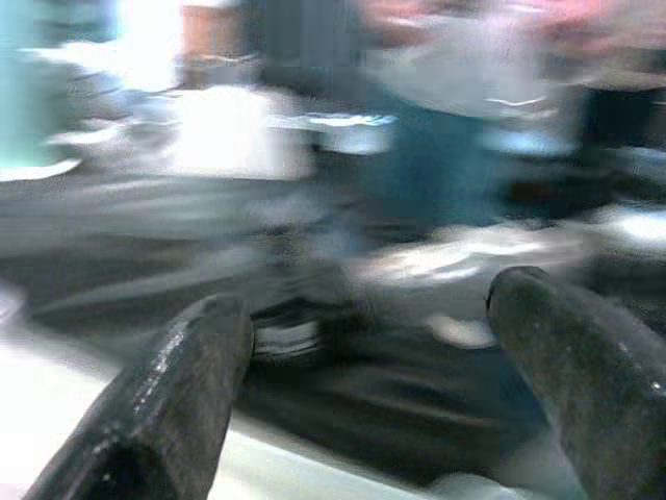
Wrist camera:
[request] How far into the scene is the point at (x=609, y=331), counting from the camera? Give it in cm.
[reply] Roughly 6.8 cm from the viewpoint.
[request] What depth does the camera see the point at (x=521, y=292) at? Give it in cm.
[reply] 9.1 cm.
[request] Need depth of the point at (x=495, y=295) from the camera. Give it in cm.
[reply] Roughly 10.1 cm.
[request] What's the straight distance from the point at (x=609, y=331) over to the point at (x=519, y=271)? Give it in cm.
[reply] Looks like 3.1 cm.
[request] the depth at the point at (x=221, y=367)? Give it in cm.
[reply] The camera is 7.8 cm from the point at (x=221, y=367).
